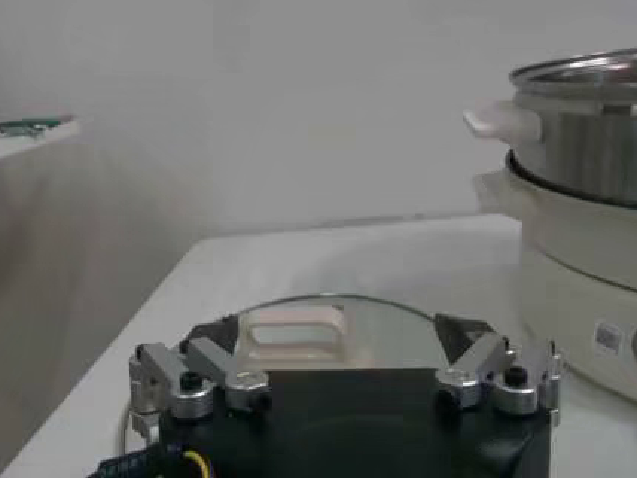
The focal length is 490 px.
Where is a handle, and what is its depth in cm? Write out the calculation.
Pixel: (508, 122)
Opposite edges: (468, 123), (541, 123)
Span in pixels = 541 - 468 = 73 px
True span: about 5.1 cm
Depth = focal length * true span / span in pixels = 490 * 5.1 / 73 = 34.2 cm
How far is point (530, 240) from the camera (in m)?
0.39
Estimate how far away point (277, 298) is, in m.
0.56
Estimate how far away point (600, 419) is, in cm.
33.3
